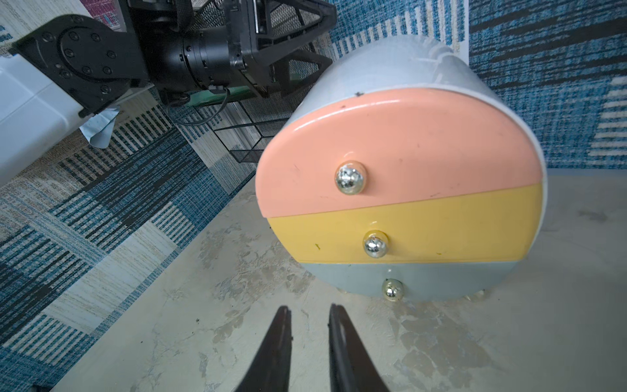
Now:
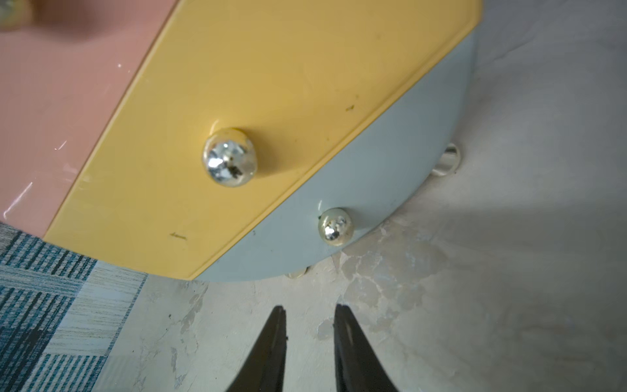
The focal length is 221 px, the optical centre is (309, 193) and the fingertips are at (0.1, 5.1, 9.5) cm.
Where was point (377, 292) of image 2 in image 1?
[432, 366]
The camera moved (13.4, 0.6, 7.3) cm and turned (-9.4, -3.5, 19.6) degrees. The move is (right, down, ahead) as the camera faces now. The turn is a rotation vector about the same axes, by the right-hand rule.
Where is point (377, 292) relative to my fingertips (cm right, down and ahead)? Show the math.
Match in image 1: (432, 366)
Lens distortion: small
With the camera's turn undone = (432, 366) rotated by (9.4, 3.5, -19.6) degrees = (481, 271)
Parallax in x = 481 - 377 = 104 px
Pixels from centre = 481 - 309 = 172 px
Depth = (focal length * move right - pixels from centre * move ahead) / parallax = (221 * 13.4 - 172 * 7.3) / 104 = (2961.4 - 1255.6) / 104 = 1705.8 / 104 = 16.4 cm
Right of the camera: about 5.0 cm
Down from the camera: about 6.8 cm
Offset = (right, down, depth) - fingertips = (5.0, 6.8, 16.4) - (0.1, 5.1, 9.5) = (4.9, 1.7, 6.9) cm
If I closed now, would that point be between the fingertips? no
